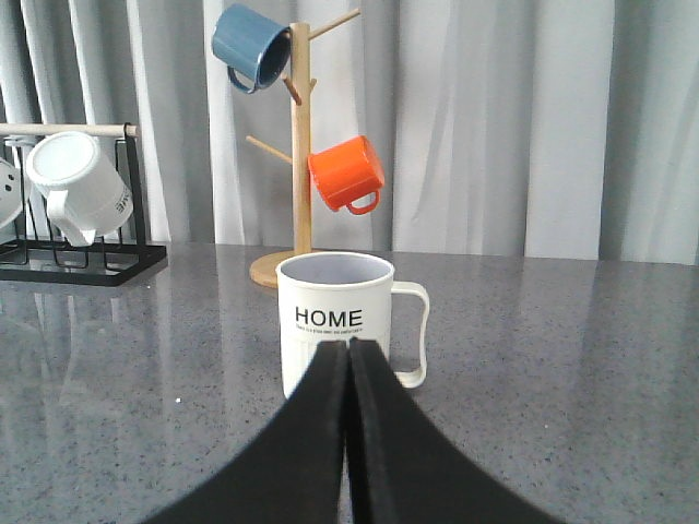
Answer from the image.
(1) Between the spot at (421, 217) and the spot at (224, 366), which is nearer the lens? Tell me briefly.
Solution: The spot at (224, 366) is closer.
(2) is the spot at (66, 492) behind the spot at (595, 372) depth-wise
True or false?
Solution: false
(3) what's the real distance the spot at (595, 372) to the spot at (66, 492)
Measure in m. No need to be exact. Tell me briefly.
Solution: I get 0.38 m.
